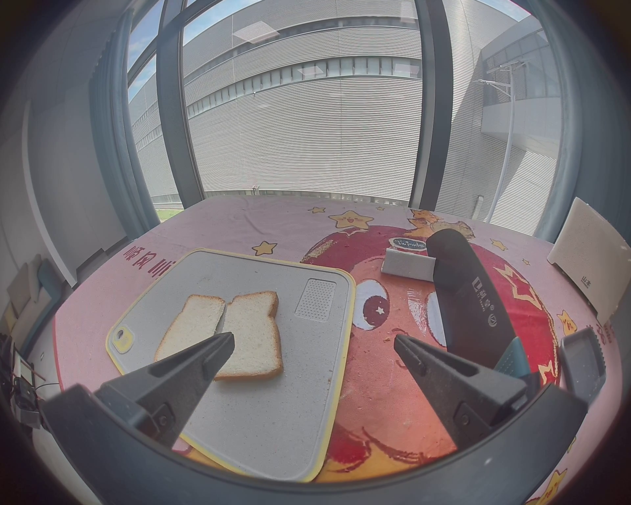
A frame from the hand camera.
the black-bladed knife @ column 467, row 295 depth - 0.106m
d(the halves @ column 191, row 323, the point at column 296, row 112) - 0.863m
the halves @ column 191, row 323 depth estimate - 0.124m
